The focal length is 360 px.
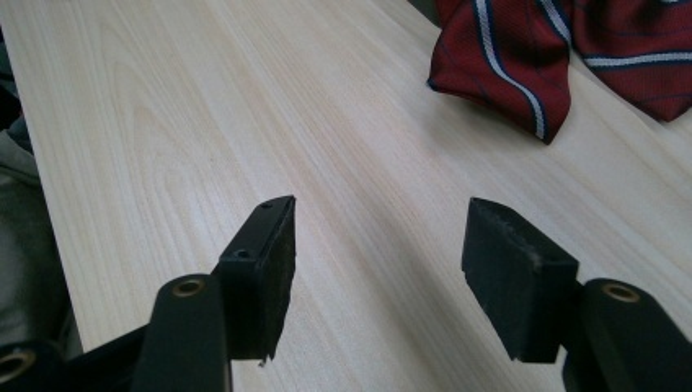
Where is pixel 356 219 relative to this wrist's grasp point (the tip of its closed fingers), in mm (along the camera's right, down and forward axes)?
(-4, 4, 48)

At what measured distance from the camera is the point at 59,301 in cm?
25.2

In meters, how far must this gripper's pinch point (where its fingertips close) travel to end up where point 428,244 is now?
0.05

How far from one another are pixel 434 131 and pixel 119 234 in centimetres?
16.7

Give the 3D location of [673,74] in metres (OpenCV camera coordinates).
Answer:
(0.135, -0.050, 0.145)

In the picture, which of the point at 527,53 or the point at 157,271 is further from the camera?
the point at 157,271

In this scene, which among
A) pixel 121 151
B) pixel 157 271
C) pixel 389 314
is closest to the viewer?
pixel 389 314

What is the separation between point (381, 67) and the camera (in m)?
0.18

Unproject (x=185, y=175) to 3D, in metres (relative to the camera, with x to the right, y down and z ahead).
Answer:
(-0.084, -0.011, 0.186)

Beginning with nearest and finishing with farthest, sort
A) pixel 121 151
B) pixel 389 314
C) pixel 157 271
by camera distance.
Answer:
pixel 389 314 → pixel 157 271 → pixel 121 151

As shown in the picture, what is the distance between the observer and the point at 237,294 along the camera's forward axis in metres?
0.07

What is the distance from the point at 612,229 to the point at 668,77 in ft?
0.23

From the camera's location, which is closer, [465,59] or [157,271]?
[465,59]

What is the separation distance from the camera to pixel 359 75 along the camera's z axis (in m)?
0.18

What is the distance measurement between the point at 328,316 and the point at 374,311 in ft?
0.06

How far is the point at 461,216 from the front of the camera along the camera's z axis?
15.1cm

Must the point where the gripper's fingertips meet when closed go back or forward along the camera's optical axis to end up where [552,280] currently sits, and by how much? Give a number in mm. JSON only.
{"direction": "back", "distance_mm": 45}

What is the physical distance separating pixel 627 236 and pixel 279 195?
146mm

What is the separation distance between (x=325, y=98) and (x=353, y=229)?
0.07 metres

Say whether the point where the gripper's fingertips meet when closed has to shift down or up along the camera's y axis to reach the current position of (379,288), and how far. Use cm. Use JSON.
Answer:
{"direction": "down", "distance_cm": 3.2}

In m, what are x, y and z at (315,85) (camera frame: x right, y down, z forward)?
(-0.016, -0.058, 0.187)

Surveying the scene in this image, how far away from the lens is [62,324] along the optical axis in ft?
0.82

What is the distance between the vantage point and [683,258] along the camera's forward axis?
0.13 metres

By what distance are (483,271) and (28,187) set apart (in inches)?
13.64

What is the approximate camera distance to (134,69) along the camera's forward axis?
0.715 ft

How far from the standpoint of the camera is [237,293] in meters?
0.07
